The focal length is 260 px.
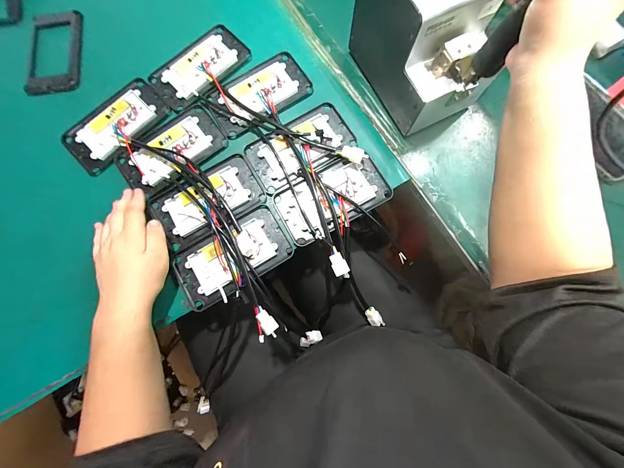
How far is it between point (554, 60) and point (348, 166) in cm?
22.7

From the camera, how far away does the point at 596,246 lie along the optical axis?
248 mm

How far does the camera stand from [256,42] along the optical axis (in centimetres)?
43.8

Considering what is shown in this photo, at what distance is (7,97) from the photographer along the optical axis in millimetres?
426

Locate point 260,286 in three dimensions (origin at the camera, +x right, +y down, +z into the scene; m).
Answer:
(-0.069, 0.071, 0.355)

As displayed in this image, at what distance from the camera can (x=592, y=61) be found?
432 mm

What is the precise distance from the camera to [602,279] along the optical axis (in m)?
0.235

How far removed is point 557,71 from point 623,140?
0.284m

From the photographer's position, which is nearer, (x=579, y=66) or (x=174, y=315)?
(x=579, y=66)

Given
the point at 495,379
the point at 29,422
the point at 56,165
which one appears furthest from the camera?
the point at 29,422

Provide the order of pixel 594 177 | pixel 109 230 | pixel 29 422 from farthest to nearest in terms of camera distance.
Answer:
pixel 29 422
pixel 109 230
pixel 594 177

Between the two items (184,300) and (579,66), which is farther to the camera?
(184,300)

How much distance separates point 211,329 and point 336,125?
368 millimetres

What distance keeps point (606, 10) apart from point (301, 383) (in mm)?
411

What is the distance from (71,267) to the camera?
0.537 metres

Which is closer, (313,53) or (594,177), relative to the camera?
(594,177)

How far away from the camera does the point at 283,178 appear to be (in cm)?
38.3

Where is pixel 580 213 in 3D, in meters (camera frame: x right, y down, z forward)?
(0.253, -0.020, 0.248)

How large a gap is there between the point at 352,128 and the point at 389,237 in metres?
0.726

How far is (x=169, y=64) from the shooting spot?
0.429 meters

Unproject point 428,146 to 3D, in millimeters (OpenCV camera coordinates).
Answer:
(177, -134, 402)

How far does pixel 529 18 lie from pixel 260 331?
0.413 meters

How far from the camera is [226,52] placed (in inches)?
16.90
